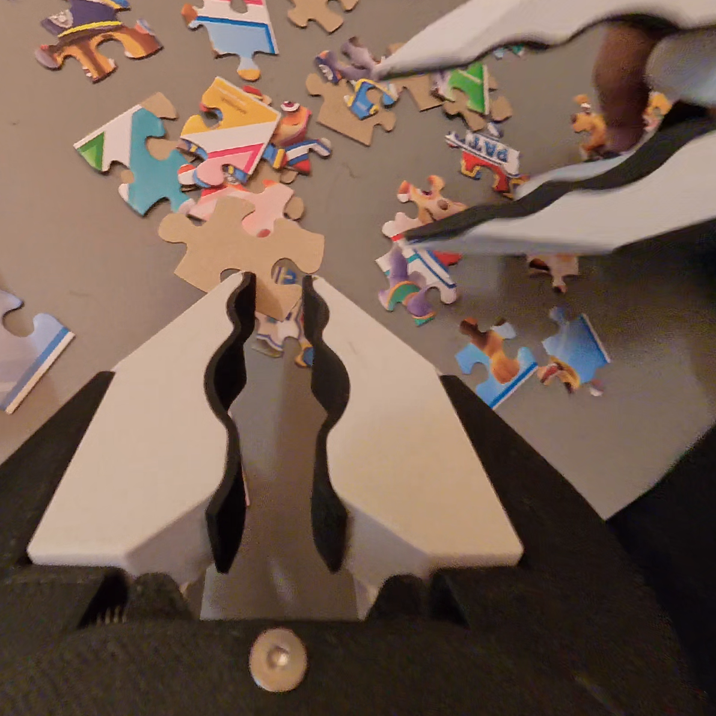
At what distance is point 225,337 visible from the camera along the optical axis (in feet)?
0.336

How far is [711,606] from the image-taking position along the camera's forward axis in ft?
0.824

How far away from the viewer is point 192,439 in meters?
0.079

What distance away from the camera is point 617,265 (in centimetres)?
31.7

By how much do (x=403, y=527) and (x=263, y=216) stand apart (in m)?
0.170

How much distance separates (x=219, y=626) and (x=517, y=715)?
31 mm

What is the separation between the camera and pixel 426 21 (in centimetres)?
27.8

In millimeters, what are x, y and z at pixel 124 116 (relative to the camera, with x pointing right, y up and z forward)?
(-99, 102, 185)

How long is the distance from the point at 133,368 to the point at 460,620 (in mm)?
70

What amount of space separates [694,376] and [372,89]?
0.259m

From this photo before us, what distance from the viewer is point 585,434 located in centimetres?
28.1

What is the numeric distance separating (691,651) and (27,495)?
282 millimetres

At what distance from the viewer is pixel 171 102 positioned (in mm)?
199

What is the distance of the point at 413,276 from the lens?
24.4 cm

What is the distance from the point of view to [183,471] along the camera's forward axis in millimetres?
73

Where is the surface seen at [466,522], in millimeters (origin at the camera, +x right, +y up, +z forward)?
(14, -23, 73)

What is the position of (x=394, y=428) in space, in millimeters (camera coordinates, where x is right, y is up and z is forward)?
(5, -12, 86)
